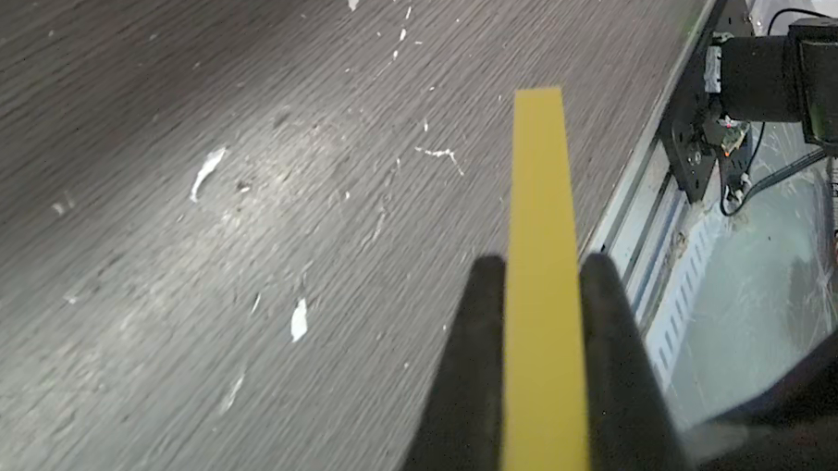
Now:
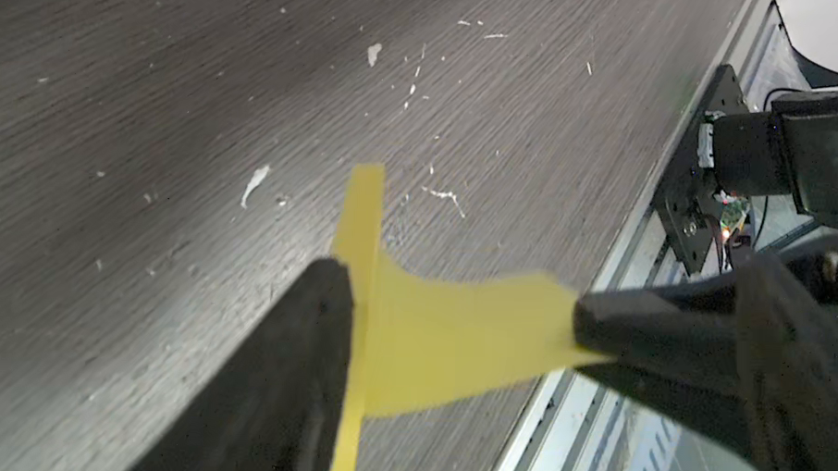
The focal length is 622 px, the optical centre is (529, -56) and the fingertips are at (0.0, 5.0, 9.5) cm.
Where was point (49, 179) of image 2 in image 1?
out of view
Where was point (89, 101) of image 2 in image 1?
out of view
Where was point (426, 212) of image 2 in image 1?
[421, 175]
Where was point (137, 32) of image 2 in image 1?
out of view
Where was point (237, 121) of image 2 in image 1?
[179, 96]
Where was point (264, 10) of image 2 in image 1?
out of view
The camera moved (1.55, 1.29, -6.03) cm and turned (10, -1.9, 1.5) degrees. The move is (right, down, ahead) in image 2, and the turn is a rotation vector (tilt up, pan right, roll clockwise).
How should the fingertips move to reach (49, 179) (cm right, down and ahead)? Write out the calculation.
Same point in image 1: out of view, so can't triangulate
Estimated depth ≈ 18.9 cm
Right of the camera ≈ -14.7 cm
Down from the camera ≈ 6.7 cm
From the fingertips = (right, down, depth) − fingertips = (-14.7, 6.7, 18.9) − (0.0, 5.0, 9.5) = (-14.7, 1.7, 9.4) cm
If I closed now, would that point be between the fingertips? no
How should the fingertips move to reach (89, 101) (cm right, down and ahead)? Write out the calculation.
Same point in image 1: out of view, so can't triangulate
Estimated depth ≈ 20.1 cm
Right of the camera ≈ -14.3 cm
Down from the camera ≈ 4.8 cm
From the fingertips = (right, down, depth) − fingertips = (-14.3, 4.8, 20.1) − (0.0, 5.0, 9.5) = (-14.3, -0.2, 10.6) cm
If I closed now, would that point be between the fingertips? no
